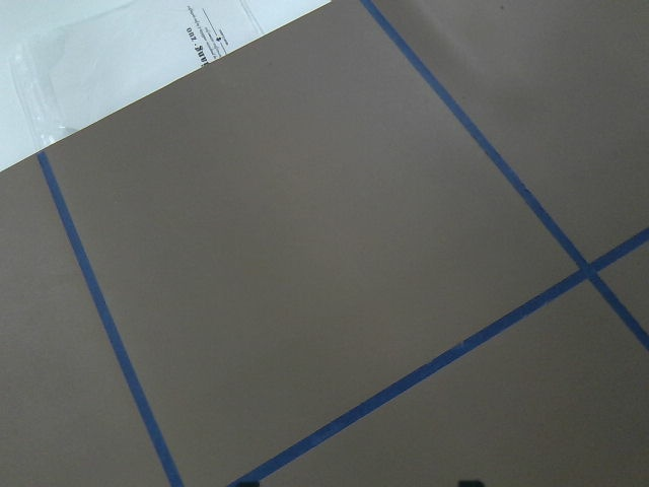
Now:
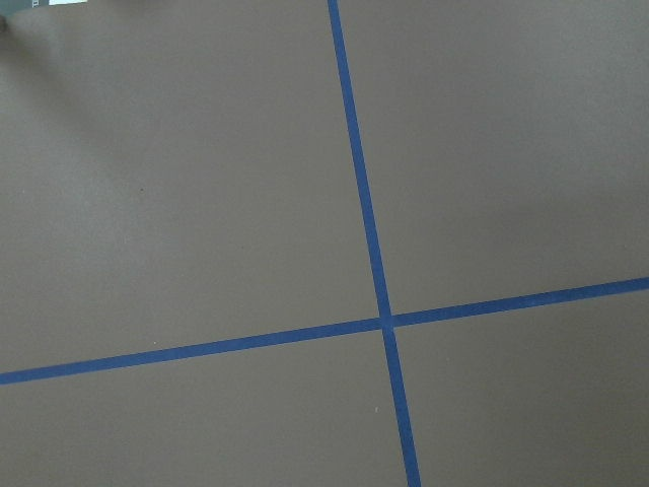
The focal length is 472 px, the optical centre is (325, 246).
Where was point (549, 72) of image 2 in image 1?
[275, 204]
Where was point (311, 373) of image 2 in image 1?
out of view
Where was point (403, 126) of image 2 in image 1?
[157, 302]
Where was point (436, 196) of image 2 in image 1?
[205, 363]
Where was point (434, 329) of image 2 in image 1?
out of view
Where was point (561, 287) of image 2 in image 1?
[339, 413]
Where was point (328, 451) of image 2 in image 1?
out of view
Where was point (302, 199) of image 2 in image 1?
[78, 413]
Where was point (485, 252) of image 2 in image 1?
[263, 404]
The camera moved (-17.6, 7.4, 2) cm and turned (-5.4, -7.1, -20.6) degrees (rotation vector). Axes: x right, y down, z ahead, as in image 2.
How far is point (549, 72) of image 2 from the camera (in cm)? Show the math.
In image 1: (275, 204)
Lens distortion: small
Corrected for the turn = (275, 204) rotated by (5.4, 7.1, 20.6) degrees = (358, 155)
Shift in x = 358 − 549 = -191 px
Pixels from centre = 358 − 325 = 33 px
Depth = (focal length × move right − pixels from centre × move ahead) ÷ shift = (472 × (-17.6) − 33 × 2) ÷ (-191) = (-8307.2 − 66) ÷ (-191) = -8373.2 ÷ (-191) = 43.8 cm
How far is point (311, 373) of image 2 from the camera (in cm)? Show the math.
In image 1: out of view, so can't triangulate
Depth by eye ≈ 39.0 cm
